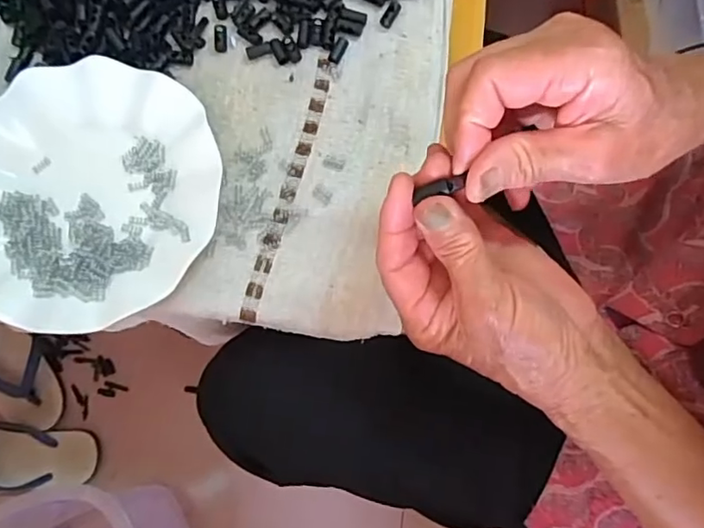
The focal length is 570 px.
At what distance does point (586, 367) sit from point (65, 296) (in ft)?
1.021

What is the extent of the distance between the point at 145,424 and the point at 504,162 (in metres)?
0.761

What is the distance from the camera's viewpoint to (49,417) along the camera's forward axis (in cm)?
82.7

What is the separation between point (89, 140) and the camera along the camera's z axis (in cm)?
40.3

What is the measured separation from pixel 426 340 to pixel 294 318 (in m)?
0.116

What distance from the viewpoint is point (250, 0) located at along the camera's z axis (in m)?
0.422

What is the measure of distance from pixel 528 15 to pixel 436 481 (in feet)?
3.179

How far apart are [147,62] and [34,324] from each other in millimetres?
197

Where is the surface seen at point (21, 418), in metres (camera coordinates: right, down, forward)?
(-0.471, 0.219, 0.823)

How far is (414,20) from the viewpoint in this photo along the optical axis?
419 mm

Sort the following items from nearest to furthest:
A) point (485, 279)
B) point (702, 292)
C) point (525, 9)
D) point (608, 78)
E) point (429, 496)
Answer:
point (608, 78), point (485, 279), point (702, 292), point (429, 496), point (525, 9)

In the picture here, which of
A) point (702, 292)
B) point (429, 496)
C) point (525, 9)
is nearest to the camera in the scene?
point (702, 292)

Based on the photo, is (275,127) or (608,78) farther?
(275,127)

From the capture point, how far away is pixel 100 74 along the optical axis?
0.399m

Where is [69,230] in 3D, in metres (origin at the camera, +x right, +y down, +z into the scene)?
(-0.188, -0.022, 0.384)

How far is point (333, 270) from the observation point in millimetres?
380

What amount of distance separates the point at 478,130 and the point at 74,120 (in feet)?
0.973

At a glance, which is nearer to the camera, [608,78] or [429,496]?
[608,78]

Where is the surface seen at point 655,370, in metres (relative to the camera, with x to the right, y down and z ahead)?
(0.189, 0.066, 0.352)

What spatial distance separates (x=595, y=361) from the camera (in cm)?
27.2

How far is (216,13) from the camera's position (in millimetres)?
425

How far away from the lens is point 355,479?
1.368 ft

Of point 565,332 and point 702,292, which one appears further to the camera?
point 702,292
